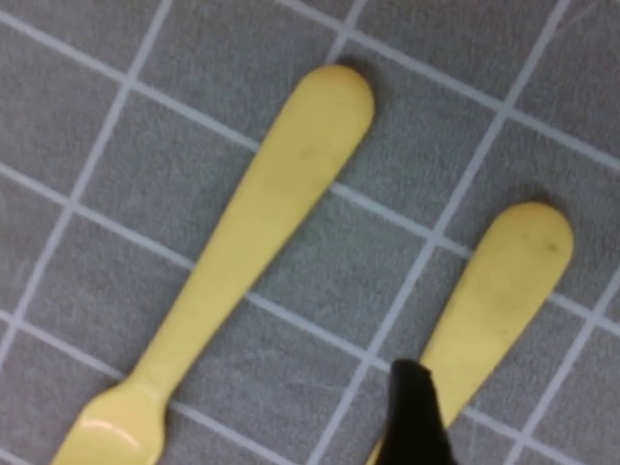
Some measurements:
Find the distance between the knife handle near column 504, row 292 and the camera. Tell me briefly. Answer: Around 5.9 in.
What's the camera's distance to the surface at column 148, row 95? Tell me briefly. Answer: The surface at column 148, row 95 sits about 6.3 in away.
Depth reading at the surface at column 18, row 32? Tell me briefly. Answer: Approximately 6.3 in.
